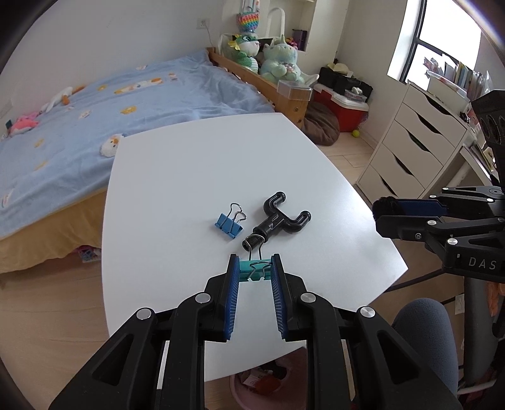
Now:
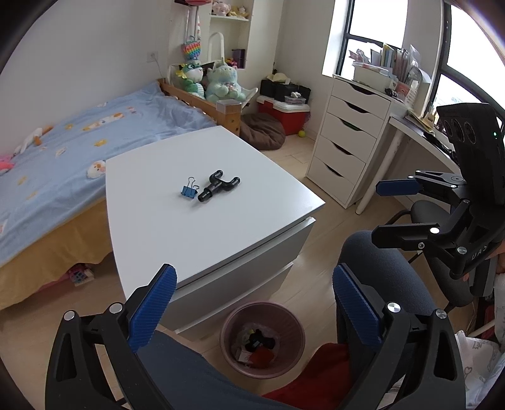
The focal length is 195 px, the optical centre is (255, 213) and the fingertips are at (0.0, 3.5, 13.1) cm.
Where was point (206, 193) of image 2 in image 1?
[258, 238]
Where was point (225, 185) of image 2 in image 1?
[287, 225]
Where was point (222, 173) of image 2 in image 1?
[283, 198]
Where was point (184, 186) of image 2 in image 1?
[222, 215]
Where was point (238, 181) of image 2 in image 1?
[308, 219]
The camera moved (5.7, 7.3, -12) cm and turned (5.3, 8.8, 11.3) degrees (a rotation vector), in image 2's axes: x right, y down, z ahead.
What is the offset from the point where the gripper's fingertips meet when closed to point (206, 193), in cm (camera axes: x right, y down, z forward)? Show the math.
Same point in image 1: (258, 238)
Lens distortion: small
Without the rotation = (258, 238) rotated by (-5.3, -8.8, -11.3) degrees = (235, 259)
Disparity in y = 259 − 193 = 66 px
Pixels from centre = 259 − 213 = 46 px
Depth = (focal length × move down − pixels from centre × move ahead) / disparity = (195 × 7.3 − 46 × (-12)) / 66 = (1423.5 − (-552)) / 66 = 1975.5 / 66 = 29.9 cm
Right of the camera ≈ -7.6 cm
Down from the camera ≈ -3.2 cm
Offset = (right, down, depth) − fingertips = (-7.6, -3.2, 29.9) − (0.0, 3.5, 13.1) = (-7.6, -6.7, 16.8) cm
Between the fingers? no
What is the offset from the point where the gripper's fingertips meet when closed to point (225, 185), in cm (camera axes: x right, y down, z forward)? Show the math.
Same point in image 1: (287, 225)
Lens distortion: small
Without the rotation = (287, 225) rotated by (-5.3, -8.8, -11.3) degrees = (261, 239)
Disparity in y = 239 − 185 = 54 px
Pixels from centre = 239 − 213 = 26 px
Depth = (focal length × move down − pixels from centre × move ahead) / disparity = (195 × 7.3 − 26 × (-12)) / 54 = (1423.5 − (-312)) / 54 = 1735.5 / 54 = 32.1 cm
Right of the camera = (x − centre x) × depth / focal length = (225 − 255) × 32.1 / 195 = -4.9 cm
Down from the camera = (y − centre y) × depth / focal length = (185 − 213) × 32.1 / 195 = -4.6 cm
Offset = (right, down, depth) − fingertips = (-4.9, -4.6, 32.1) − (0.0, 3.5, 13.1) = (-4.9, -8.1, 19.0) cm
Between the fingers? no
